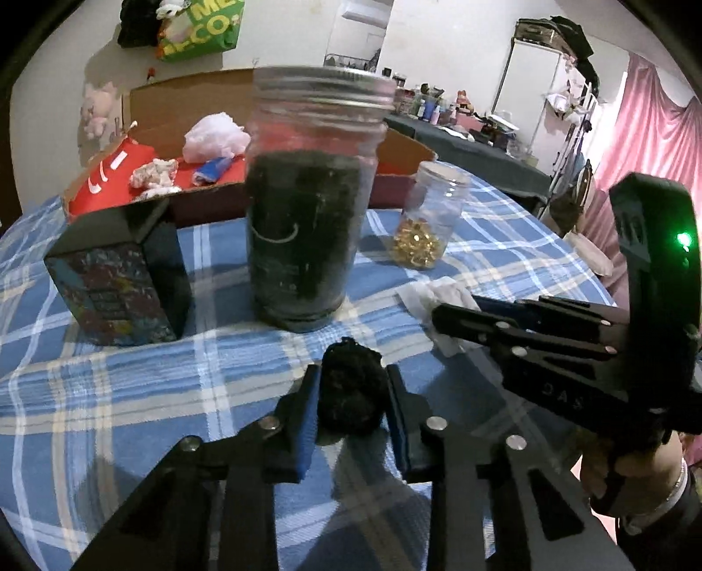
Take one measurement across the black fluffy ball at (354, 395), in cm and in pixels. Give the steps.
Real size ≈ 4.1 cm
Edge pixels: (351, 436), (359, 343)
Size in pixels = √((359 − 351)² + (436 − 343)²) = 93 px
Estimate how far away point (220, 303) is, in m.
0.147
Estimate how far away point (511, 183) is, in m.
1.086
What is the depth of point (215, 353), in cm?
12.2
